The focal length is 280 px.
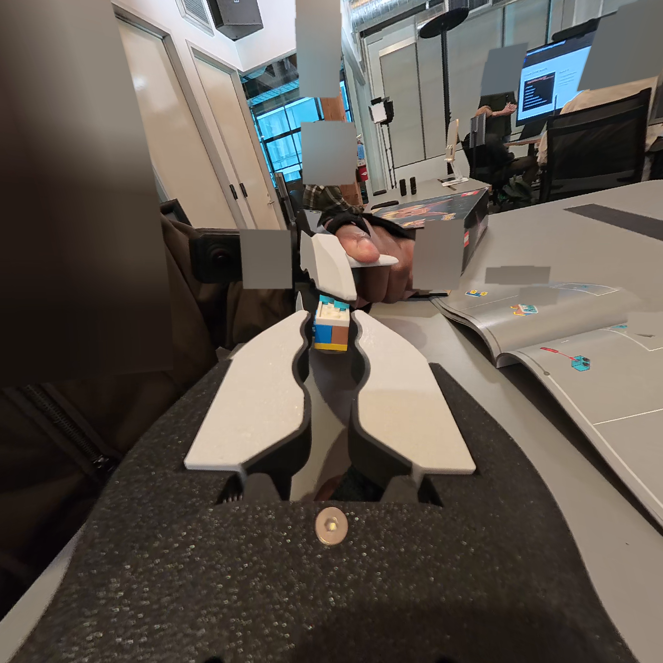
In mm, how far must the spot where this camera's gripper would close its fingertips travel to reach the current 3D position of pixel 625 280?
361

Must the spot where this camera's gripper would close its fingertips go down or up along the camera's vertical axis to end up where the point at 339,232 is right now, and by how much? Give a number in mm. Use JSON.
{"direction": "up", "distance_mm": 63}

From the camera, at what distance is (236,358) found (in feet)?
0.310

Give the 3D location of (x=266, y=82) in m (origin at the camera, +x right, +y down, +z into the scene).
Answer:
(-0.997, -3.816, 4.260)

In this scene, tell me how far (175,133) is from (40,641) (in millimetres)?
3300

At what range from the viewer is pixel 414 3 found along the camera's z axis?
12.386ft

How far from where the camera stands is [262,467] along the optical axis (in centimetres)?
6.5

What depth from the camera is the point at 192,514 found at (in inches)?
2.14

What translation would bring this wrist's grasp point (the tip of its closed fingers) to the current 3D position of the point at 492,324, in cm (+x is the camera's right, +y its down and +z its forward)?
(14.8, 0.2, 11.0)

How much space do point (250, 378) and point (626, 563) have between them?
0.182 metres

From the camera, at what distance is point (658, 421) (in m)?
0.155

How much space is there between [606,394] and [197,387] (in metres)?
0.226

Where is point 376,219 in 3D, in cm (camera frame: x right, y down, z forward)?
(4.4, -11.0, 27.1)

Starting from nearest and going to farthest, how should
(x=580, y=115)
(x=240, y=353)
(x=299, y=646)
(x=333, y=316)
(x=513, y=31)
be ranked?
(x=299, y=646) → (x=240, y=353) → (x=333, y=316) → (x=580, y=115) → (x=513, y=31)

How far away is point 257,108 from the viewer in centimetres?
462.2

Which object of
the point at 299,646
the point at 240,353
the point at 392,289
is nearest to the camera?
the point at 299,646

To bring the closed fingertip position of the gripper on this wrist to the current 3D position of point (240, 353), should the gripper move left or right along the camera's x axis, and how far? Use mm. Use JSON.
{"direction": "left", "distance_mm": 31}

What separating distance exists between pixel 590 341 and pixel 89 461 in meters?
0.407

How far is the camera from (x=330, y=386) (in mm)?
277

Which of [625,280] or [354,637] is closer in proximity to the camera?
[354,637]

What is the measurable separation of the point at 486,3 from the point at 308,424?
22.334ft

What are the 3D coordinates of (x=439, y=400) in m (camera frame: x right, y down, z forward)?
(0.032, 0.020, 0.082)

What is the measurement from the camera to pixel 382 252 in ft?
0.783

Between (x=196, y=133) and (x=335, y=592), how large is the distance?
3.566m

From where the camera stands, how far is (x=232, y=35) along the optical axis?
132.24 inches

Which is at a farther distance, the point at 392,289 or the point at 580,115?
the point at 580,115
